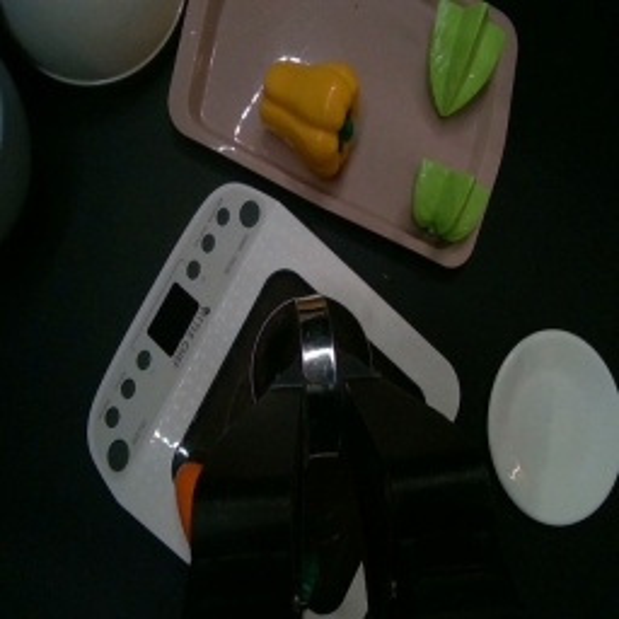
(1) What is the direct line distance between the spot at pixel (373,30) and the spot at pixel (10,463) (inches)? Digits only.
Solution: 12.8
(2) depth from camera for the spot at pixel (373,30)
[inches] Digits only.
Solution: 10.7
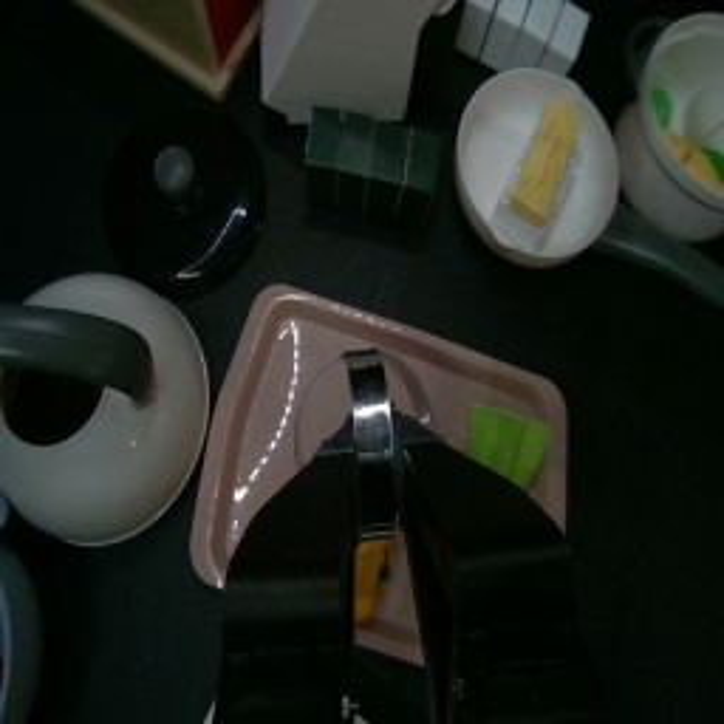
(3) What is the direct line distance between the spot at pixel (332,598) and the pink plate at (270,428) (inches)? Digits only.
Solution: 9.3
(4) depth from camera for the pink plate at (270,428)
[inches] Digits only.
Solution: 11.8
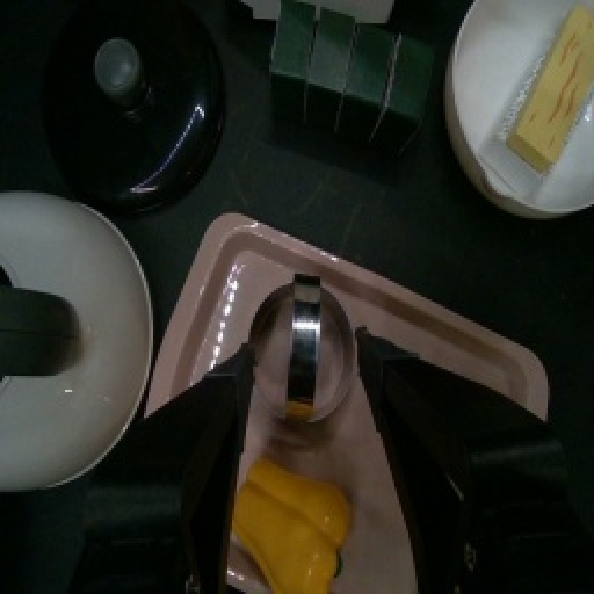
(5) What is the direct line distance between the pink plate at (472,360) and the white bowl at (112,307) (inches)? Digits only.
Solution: 8.4
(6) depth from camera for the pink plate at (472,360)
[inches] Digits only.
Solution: 9.1
